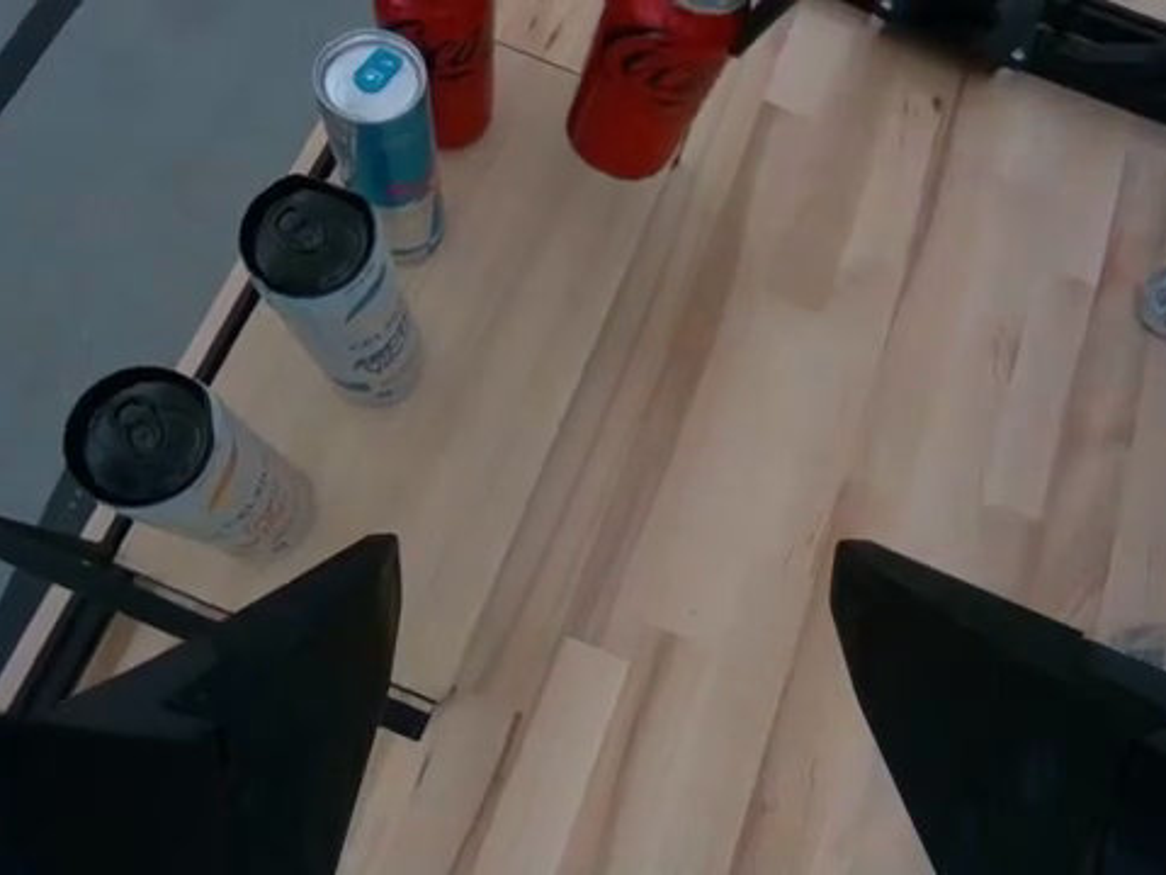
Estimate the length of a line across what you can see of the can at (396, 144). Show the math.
Actual span ≈ 5.0 cm
Edge pixels: (333, 151), (434, 141)
Span in pixels = √((434 - 333)² + (151 - 141)²) = 101 px
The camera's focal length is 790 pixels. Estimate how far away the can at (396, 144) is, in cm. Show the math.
Distance from the camera = focal length · actual span / span in pixels = 790 · 5.0 / 101 = 39.1 cm
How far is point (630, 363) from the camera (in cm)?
52.7
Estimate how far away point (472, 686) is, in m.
0.465
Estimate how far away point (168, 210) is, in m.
1.408
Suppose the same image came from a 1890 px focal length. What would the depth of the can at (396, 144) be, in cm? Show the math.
Distance from the camera = focal length · actual span / span in pixels = 1890 · 5.0 / 101 = 93.6 cm
